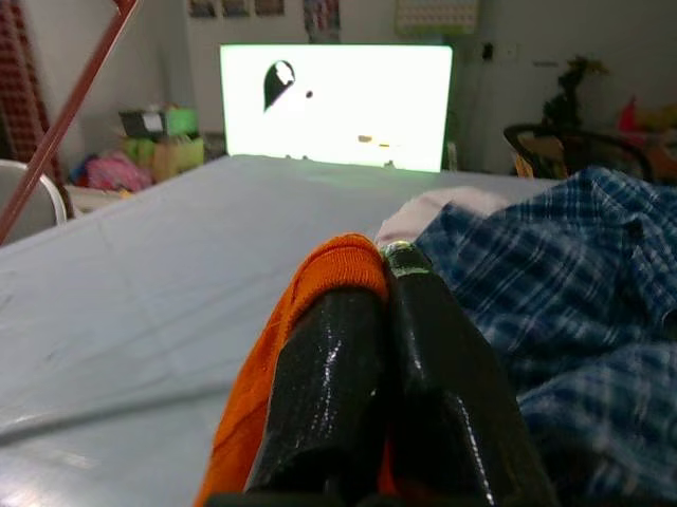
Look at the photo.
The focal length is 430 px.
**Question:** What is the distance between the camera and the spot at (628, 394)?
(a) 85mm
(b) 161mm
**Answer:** b

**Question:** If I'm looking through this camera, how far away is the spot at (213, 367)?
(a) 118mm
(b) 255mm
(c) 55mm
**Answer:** b

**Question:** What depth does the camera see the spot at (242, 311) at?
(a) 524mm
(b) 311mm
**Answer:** b

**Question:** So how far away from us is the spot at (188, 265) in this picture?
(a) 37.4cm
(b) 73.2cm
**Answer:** a

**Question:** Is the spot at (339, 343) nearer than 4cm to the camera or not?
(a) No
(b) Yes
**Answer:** a

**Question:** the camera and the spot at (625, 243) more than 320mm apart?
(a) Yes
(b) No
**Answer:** b

